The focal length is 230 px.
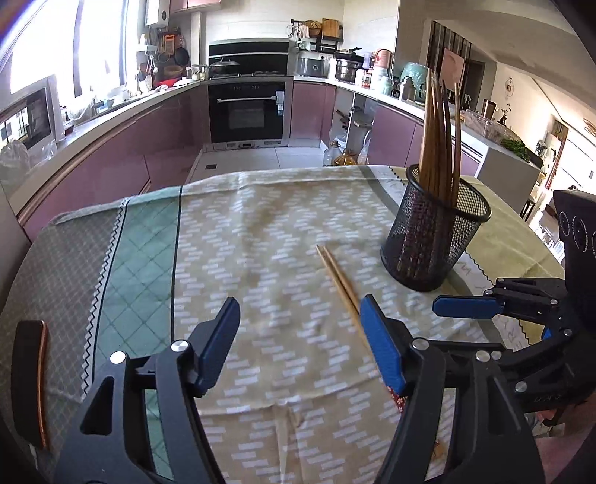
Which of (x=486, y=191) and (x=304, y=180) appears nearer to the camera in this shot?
(x=304, y=180)

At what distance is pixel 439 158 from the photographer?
0.618 feet

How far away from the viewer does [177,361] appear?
63mm

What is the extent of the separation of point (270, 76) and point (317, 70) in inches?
20.76

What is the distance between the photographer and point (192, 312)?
17.0 centimetres

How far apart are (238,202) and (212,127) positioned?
2.213 meters

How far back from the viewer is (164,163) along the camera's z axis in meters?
1.110

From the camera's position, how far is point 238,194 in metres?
0.283

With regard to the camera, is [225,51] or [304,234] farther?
[225,51]

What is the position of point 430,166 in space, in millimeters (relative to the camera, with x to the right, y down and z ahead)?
(128, -72, 190)

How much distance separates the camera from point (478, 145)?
0.549 meters

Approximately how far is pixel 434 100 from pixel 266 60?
2.576m

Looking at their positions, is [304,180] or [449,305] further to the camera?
[304,180]

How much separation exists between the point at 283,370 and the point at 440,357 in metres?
0.114

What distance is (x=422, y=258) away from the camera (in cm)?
18.7

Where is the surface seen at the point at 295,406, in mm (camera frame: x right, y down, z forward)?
(-3, 112, 125)

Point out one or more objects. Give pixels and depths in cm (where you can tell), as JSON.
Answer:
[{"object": "oven", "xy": [248, 108], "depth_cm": 197.0}, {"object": "patterned tablecloth", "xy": [261, 231], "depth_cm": 24.8}, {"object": "black mesh cup", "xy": [436, 238]}]

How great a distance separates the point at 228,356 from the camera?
148mm
